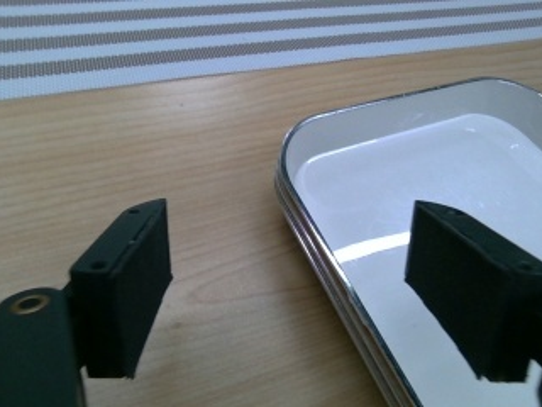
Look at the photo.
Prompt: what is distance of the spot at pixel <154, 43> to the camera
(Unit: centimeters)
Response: Depth: 21.2 cm.

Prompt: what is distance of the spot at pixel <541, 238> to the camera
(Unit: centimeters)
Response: Depth: 17.1 cm.

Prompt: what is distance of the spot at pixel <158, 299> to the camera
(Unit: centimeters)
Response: Depth: 8.9 cm.

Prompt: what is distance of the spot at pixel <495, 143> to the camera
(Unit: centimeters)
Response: Depth: 19.8 cm.

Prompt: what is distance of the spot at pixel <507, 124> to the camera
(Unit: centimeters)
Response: Depth: 20.3 cm.

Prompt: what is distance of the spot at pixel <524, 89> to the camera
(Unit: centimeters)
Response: Depth: 19.2 cm.

